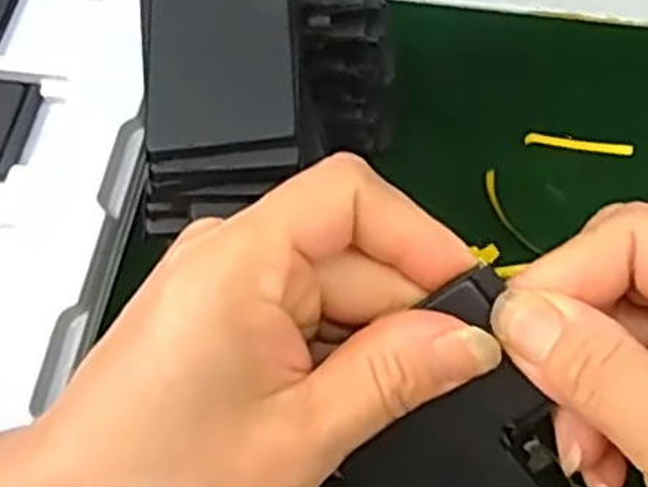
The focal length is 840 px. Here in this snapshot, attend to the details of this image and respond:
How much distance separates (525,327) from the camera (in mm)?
197

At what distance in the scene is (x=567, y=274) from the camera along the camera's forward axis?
0.663 ft

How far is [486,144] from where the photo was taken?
1.003ft

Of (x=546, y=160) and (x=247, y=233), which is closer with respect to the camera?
(x=247, y=233)

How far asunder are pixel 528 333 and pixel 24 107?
21.8 centimetres

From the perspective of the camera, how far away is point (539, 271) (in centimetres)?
20.4

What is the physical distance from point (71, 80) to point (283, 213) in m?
0.17

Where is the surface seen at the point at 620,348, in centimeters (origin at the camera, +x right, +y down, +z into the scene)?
(6.5, 2.3, 18.4)

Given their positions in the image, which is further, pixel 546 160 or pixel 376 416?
pixel 546 160

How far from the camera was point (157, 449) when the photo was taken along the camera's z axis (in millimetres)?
188

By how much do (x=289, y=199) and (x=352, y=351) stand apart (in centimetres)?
3.8

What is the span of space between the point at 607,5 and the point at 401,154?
110 millimetres

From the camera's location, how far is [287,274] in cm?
19.1

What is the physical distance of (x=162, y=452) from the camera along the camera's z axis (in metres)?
0.19

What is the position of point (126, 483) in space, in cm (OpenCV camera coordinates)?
(-4.1, 5.0, 19.0)

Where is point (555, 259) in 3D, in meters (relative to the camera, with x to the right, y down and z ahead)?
(0.057, 0.004, 0.204)

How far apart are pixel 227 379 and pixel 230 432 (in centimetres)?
1.1

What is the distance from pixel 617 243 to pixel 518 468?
0.06 meters

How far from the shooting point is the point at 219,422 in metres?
0.19

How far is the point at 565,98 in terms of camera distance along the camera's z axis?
0.31 m
